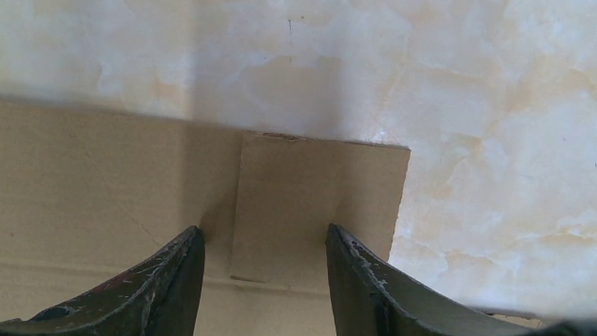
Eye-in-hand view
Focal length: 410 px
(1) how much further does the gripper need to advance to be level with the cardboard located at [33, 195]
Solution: about 11 mm
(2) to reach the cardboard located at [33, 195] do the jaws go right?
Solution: no
